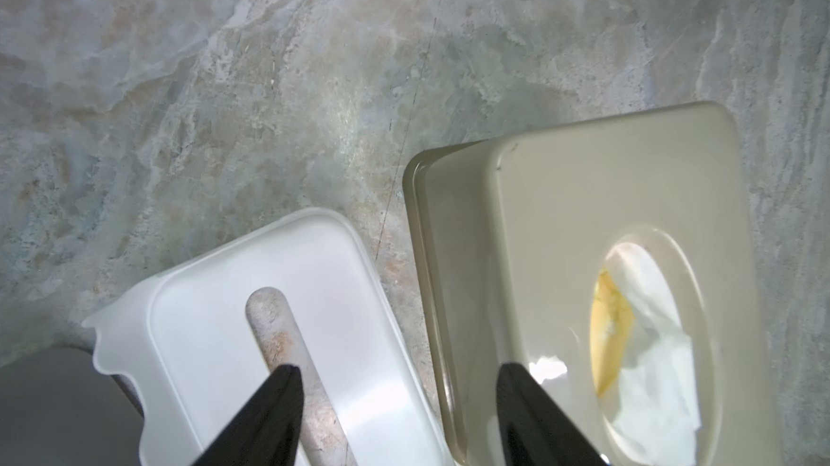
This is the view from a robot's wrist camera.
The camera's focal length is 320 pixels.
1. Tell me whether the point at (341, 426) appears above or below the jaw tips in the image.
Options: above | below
below
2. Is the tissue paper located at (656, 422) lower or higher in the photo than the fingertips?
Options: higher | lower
lower
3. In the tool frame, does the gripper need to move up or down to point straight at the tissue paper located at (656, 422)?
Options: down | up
down
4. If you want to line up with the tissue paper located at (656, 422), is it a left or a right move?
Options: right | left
right
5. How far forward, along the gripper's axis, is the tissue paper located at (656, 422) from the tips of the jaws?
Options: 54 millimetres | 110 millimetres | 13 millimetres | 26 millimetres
13 millimetres
